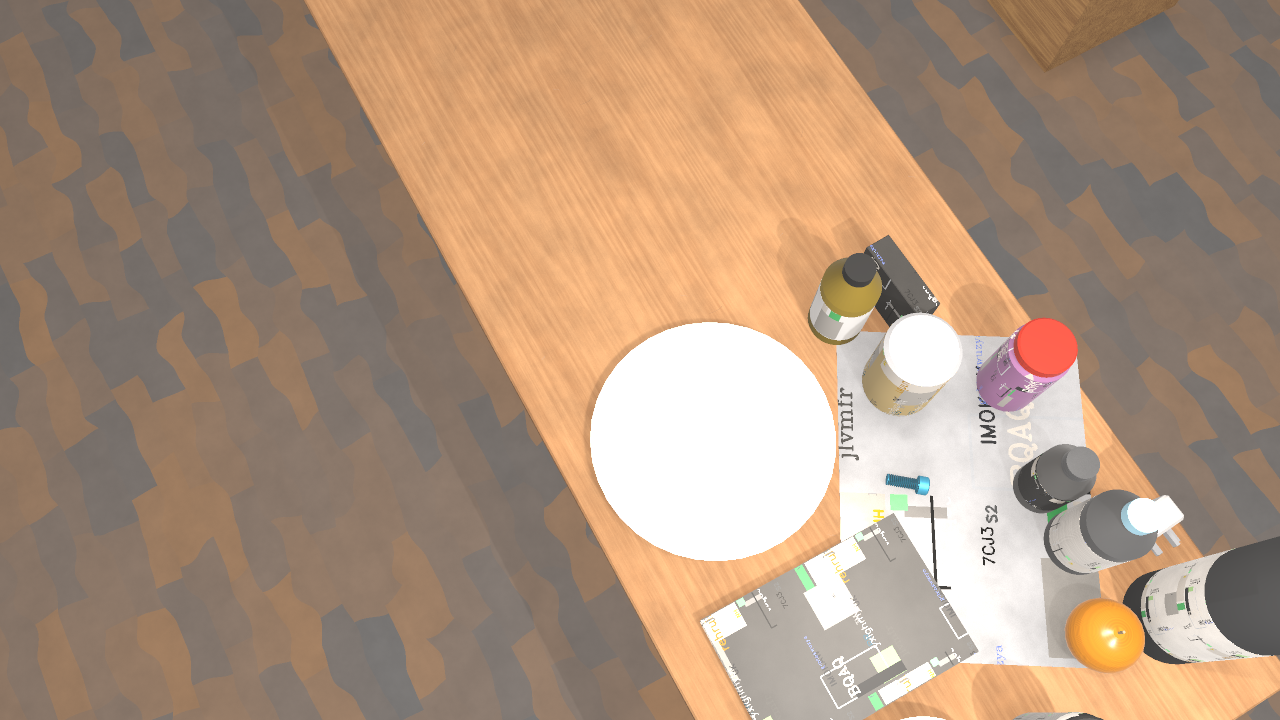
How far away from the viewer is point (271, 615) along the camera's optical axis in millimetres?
1710

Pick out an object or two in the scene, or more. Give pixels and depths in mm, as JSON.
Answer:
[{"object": "plate", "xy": [713, 441], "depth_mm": 1053}]

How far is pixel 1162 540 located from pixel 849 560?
1.034 feet

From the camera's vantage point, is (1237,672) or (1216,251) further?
(1216,251)

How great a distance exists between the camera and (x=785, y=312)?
110.2cm

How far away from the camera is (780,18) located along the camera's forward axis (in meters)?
1.222

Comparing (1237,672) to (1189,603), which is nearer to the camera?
(1189,603)

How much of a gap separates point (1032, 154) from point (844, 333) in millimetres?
1138

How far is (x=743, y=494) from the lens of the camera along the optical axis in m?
1.035

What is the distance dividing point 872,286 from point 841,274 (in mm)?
32

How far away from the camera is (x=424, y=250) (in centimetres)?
192.3

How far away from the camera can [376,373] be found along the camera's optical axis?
184.6 cm

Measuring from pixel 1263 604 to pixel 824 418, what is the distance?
1.347 ft

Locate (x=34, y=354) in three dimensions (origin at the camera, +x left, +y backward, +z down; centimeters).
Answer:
(108.5, -185.8, -1.0)

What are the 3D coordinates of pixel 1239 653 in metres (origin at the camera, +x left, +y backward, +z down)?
(-0.494, -0.855, 0.242)

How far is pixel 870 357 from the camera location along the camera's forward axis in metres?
1.053

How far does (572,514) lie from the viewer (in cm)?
176.4
